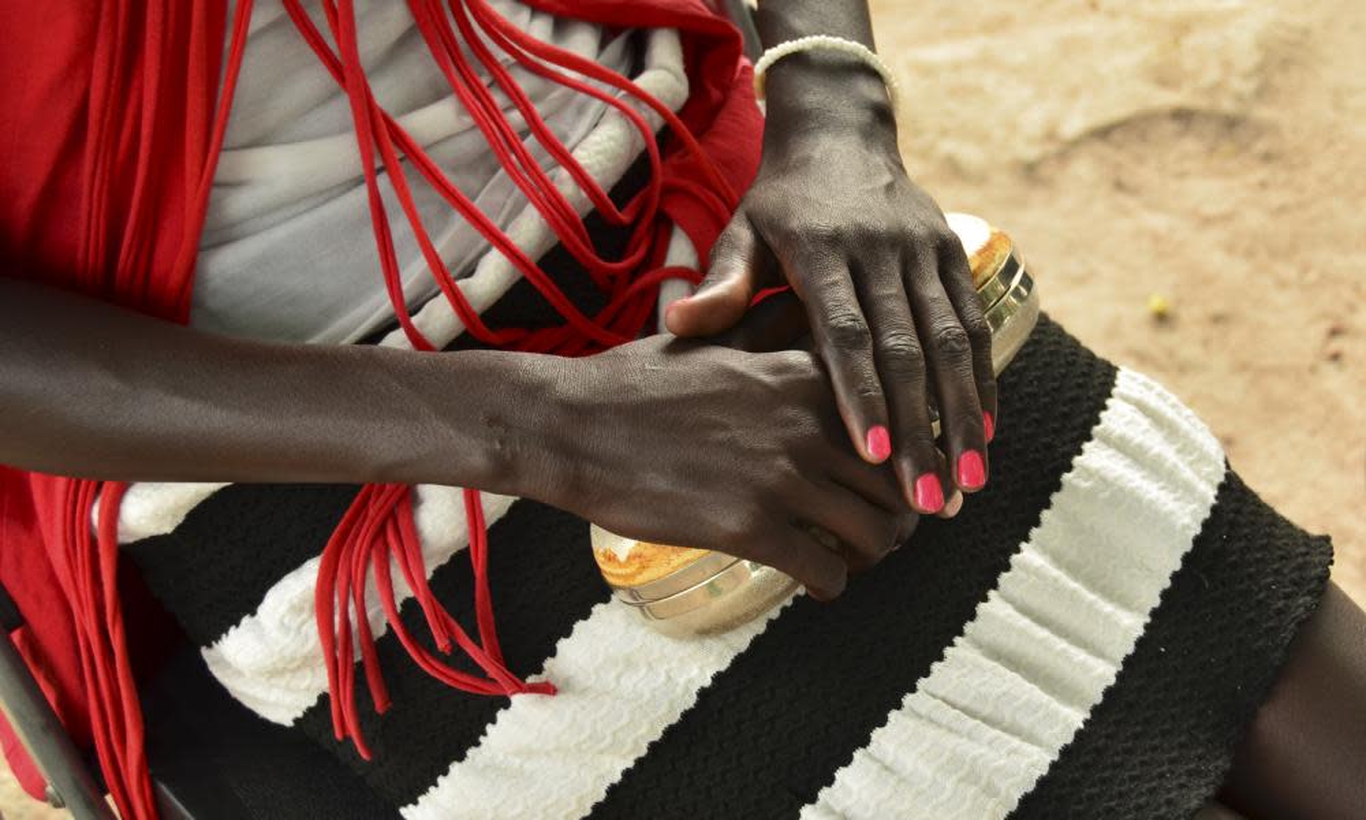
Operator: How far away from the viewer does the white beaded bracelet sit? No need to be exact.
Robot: approximately 0.96 m
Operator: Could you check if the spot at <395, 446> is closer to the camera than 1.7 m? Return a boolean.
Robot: true
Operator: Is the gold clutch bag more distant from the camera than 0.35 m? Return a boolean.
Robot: true
